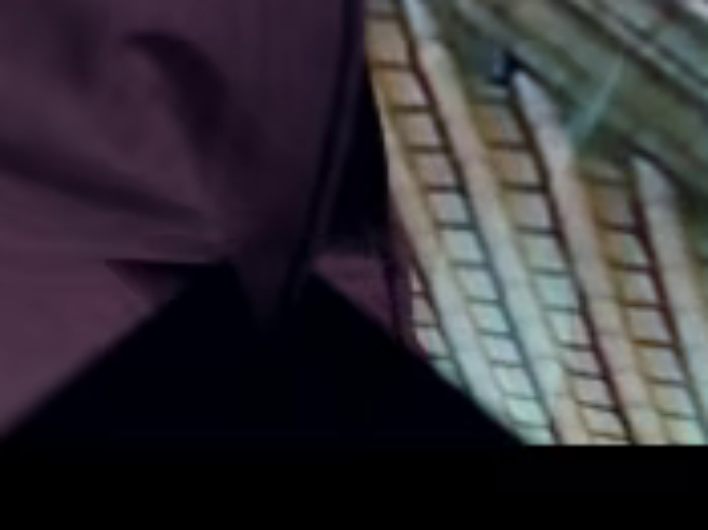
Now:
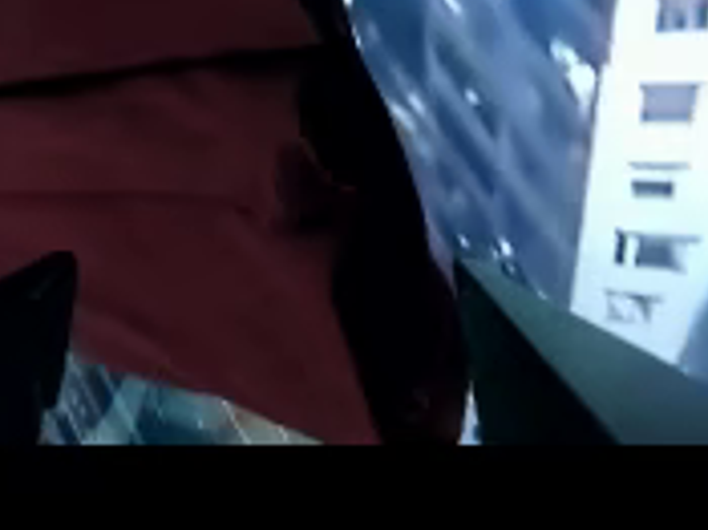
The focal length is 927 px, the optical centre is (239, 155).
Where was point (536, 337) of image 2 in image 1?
on the gripper
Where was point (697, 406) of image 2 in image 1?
on the gripper
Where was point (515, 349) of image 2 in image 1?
on the gripper
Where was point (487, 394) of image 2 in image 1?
on the gripper
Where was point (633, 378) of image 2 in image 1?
on the gripper
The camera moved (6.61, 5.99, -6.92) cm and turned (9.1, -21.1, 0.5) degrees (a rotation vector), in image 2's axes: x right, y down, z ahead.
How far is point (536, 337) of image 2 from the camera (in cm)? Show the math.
Same point in image 1: it moves with the camera, so can't triangulate
Depth by eye ~ 15.4 cm
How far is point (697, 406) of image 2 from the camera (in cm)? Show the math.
Same point in image 1: it moves with the camera, so can't triangulate
Depth by eye ~ 13.1 cm
